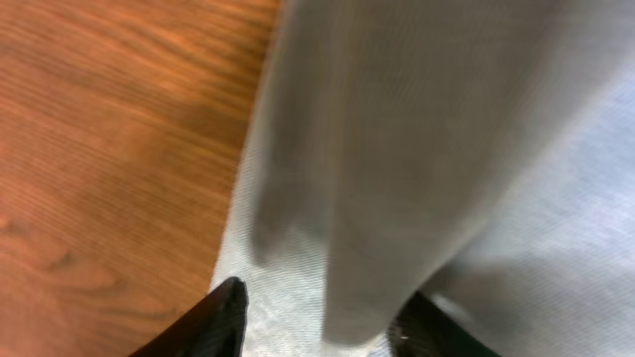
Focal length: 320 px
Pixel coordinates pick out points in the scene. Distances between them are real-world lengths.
What distance separates the spot at pixel (453, 175) from the spot at pixel (76, 60)? No need to be exact.

Approximately 5 in

What distance separates the spot at pixel (78, 84) from the spot at pixel (198, 226)? No need to be exact.

Approximately 3 in

What's the distance to the spot at pixel (198, 226) from the camera position? No need to be exact.

Approximately 5 in

At what distance from the camera does the spot at pixel (384, 61) appear? No need to be exact.

Approximately 3 in

